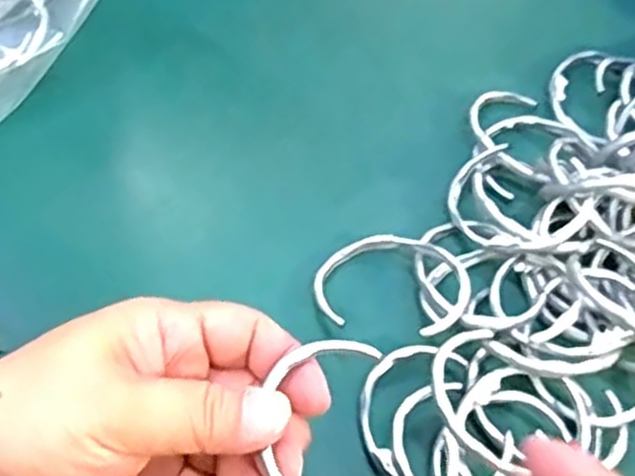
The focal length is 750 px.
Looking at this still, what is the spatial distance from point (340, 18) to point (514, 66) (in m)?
0.107

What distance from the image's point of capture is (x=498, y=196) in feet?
1.266

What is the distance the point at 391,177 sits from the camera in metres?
0.389

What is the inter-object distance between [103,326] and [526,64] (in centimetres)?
31.0

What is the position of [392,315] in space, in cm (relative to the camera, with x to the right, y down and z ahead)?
(3.4, 3.6, 35.0)

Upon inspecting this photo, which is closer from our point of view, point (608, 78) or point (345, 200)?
point (345, 200)

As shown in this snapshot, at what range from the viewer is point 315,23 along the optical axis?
0.457 meters

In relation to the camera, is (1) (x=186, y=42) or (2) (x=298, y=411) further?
(1) (x=186, y=42)

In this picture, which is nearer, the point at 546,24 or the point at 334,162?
the point at 334,162

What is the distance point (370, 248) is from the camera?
0.359 meters

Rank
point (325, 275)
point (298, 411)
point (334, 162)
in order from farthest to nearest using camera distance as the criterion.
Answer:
1. point (334, 162)
2. point (325, 275)
3. point (298, 411)

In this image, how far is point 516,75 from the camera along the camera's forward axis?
0.439 meters

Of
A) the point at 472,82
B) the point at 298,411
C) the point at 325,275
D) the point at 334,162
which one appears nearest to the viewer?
the point at 298,411

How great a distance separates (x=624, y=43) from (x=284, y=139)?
0.222 metres

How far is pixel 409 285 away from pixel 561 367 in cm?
7.5

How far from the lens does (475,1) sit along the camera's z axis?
47.1 cm

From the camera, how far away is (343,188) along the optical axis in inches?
15.08

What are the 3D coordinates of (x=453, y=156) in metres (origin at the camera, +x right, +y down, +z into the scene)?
(0.072, -0.043, 0.401)

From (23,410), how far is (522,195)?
0.894ft

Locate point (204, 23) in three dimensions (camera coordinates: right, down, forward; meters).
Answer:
(-0.067, -0.127, 0.438)

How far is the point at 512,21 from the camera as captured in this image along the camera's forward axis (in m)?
0.462

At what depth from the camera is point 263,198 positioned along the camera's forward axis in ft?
1.245

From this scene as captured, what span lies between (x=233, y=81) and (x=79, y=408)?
25.1 centimetres
